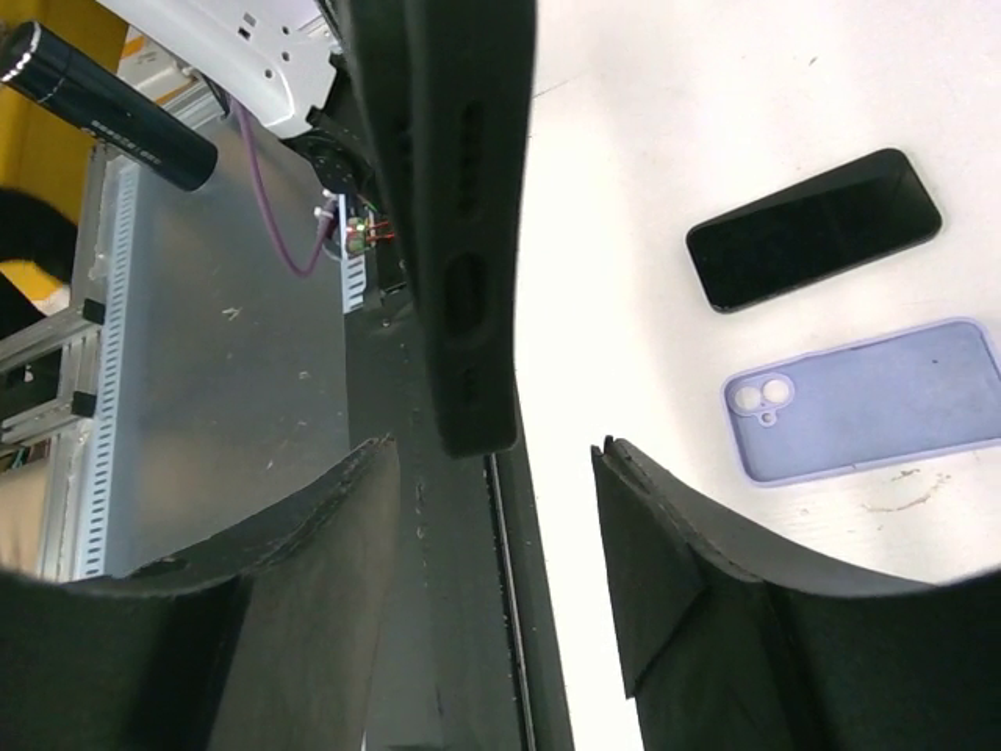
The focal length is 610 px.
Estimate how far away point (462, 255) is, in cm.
7.2
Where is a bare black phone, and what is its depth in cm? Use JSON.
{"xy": [867, 210], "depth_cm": 38.9}
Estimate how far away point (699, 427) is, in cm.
40.4
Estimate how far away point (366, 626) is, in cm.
11.4
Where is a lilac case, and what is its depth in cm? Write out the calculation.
Pixel: (915, 391)
Opposite edges: (854, 343), (878, 465)
Size in the image = sqrt((878 - 854)**2 + (465 - 343)**2) = 124 px
Real size ~ 7.5 cm
Depth = focal length * real size / size in the image = 610 * 7.5 / 124 = 36.9 cm
